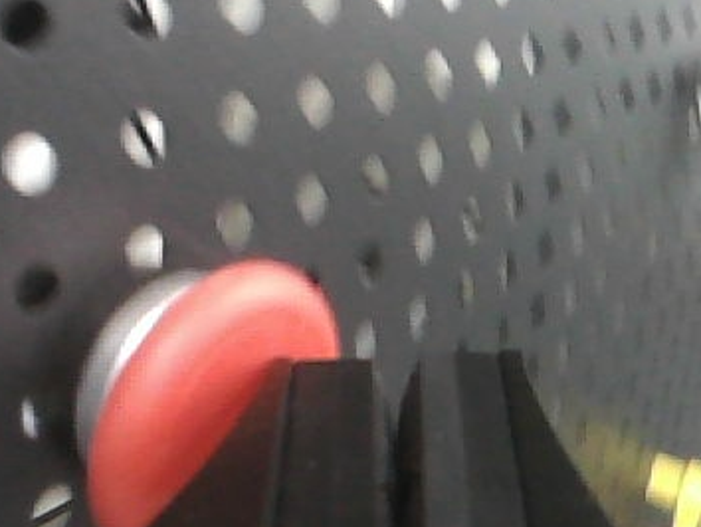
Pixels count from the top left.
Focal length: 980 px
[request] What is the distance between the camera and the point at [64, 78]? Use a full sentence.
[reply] The camera sees the point at [64, 78] at a depth of 12.4 cm.
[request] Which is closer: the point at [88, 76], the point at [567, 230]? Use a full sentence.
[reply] Comparing how far the point at [88, 76] and the point at [567, 230] are from the camera, the nearer is the point at [88, 76].
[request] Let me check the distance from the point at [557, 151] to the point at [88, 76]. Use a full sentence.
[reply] In the real scene, the point at [557, 151] and the point at [88, 76] are separated by 11.7 cm, point to point.
